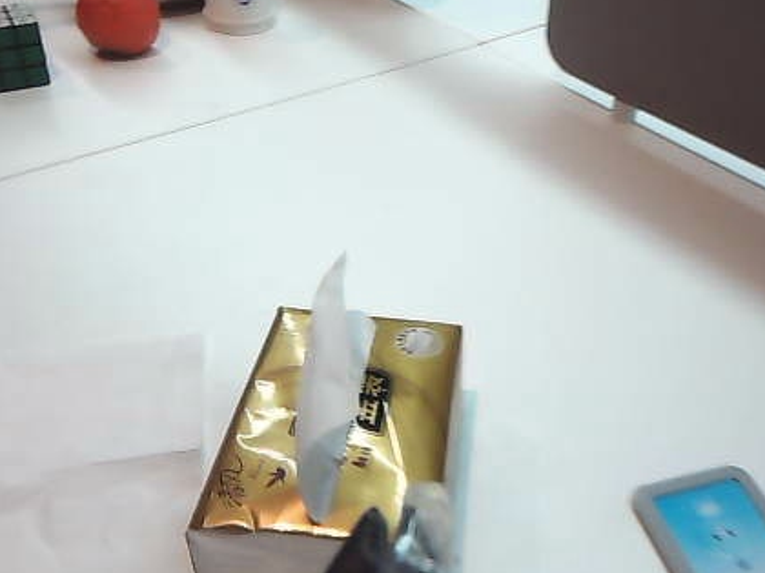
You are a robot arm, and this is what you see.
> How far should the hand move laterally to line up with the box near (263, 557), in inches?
Close to 3 inches to the left.
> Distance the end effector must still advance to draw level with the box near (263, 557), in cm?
Roughly 14 centimeters.
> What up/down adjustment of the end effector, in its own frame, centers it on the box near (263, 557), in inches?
Go 8 inches down.
